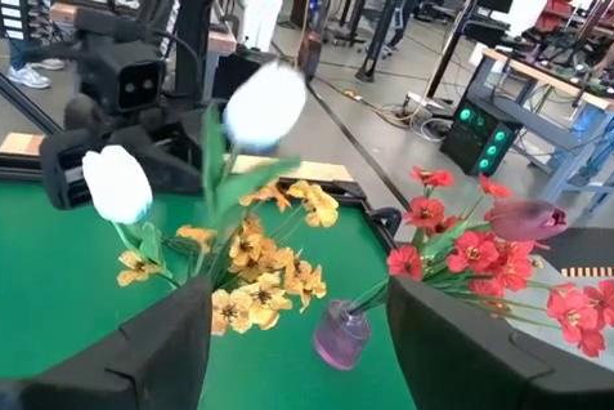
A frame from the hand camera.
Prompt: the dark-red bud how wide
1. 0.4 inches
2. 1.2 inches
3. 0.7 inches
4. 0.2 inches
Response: 2

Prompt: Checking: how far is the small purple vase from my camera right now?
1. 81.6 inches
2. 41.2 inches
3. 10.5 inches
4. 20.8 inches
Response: 4

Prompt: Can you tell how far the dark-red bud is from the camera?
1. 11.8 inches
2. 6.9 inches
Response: 1

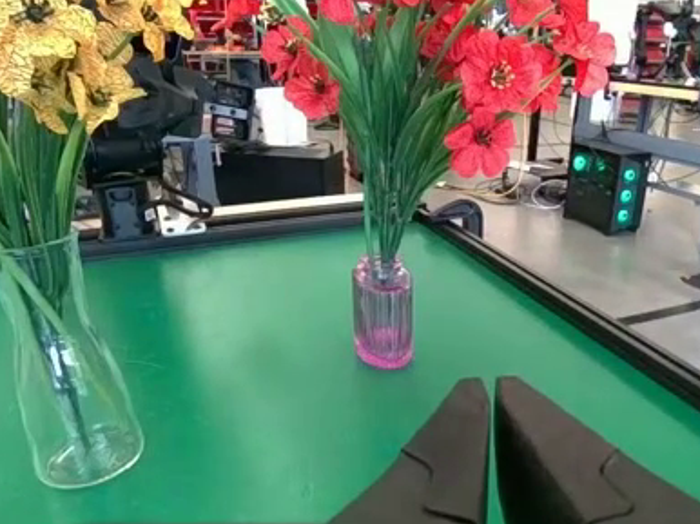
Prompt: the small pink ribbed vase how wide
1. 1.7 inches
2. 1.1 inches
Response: 1

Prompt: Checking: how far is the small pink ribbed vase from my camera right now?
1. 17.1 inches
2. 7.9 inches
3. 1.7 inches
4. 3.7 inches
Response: 1

